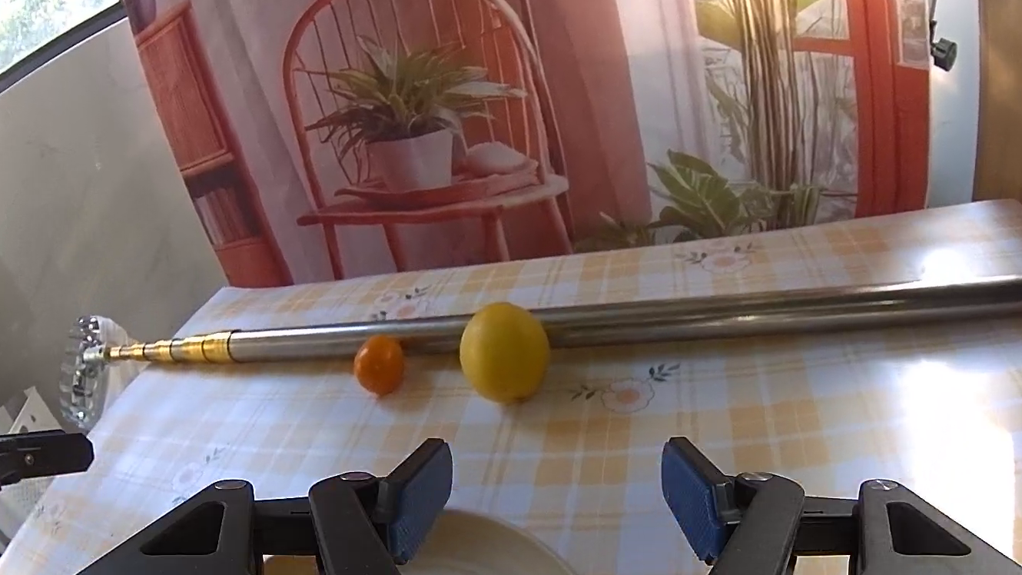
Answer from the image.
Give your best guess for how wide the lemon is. about 5.3 cm
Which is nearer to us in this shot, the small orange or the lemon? the lemon
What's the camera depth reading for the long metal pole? about 34.2 cm
